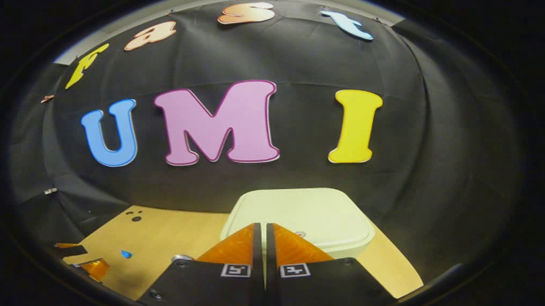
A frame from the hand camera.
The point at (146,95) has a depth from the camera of 40.0 cm.
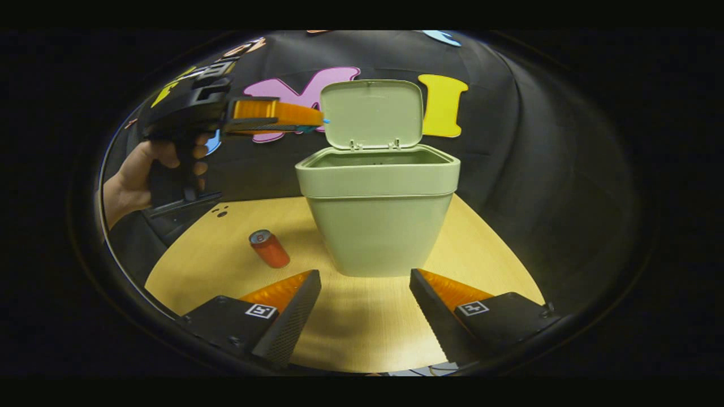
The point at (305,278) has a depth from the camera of 12.8 cm.
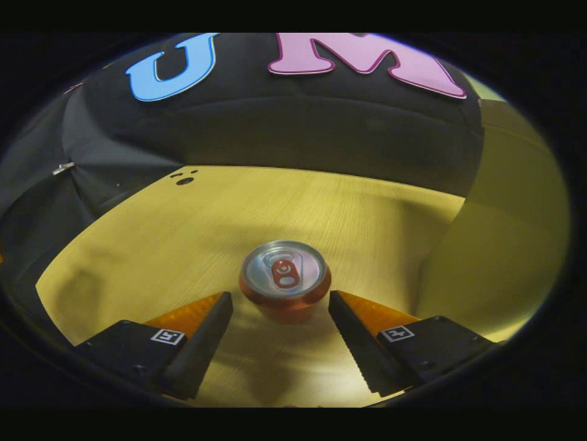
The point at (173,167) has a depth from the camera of 62.6 cm.
